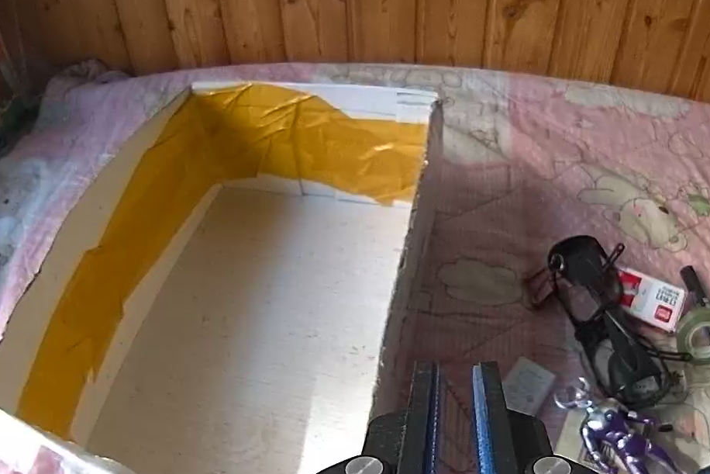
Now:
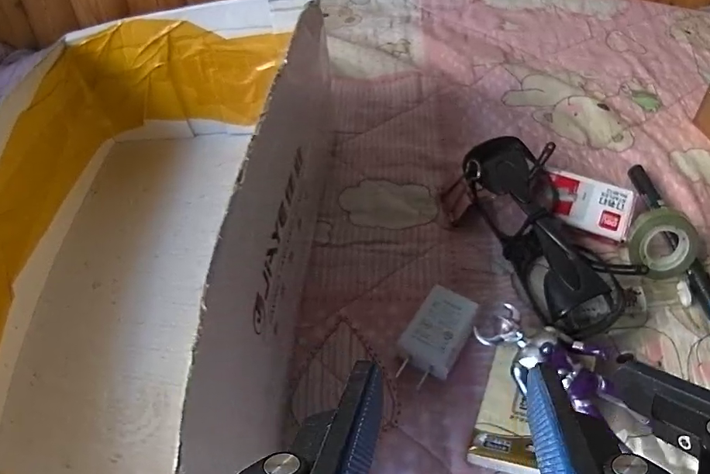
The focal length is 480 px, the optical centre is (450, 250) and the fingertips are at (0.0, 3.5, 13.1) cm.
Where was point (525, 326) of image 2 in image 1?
[593, 396]
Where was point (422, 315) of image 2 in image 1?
[510, 380]
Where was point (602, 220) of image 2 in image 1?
[657, 313]
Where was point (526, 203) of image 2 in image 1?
[598, 295]
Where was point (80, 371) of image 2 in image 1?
[186, 393]
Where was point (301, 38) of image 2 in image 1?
[432, 137]
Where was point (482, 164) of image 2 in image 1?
[565, 258]
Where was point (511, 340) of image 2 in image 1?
[583, 406]
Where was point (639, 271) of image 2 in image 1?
[684, 357]
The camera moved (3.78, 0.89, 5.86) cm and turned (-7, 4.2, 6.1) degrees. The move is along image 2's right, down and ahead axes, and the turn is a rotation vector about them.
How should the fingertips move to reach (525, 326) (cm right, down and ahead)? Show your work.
Same point in image 1: (593, 396)
Lens distortion: too large to triangulate
Depth by eye ≈ 27.0 cm
Right of the camera = (x - centre x) * depth / focal length = (525 - 450) * 27.0 / 480 = 4.2 cm
Down from the camera = (y - centre y) * depth / focal length = (326 - 250) * 27.0 / 480 = 4.3 cm
From the fingertips = (right, down, depth) - fingertips = (4.2, 4.3, 27.0) - (0.0, 3.5, 13.1) = (4.2, 0.8, 13.9) cm
If I closed now, would that point be between the fingertips? no
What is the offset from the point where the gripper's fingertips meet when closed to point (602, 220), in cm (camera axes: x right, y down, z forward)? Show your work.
Same point in image 1: (657, 313)
Lens distortion: too large to triangulate
Depth by eye ≈ 29.8 cm
Right of the camera ≈ 9.8 cm
Down from the camera ≈ -1.9 cm
From the fingertips = (right, down, depth) - fingertips = (9.8, -1.9, 29.8) - (0.0, 3.5, 13.1) = (9.8, -5.4, 16.7) cm
If I closed now, would that point be between the fingertips? no
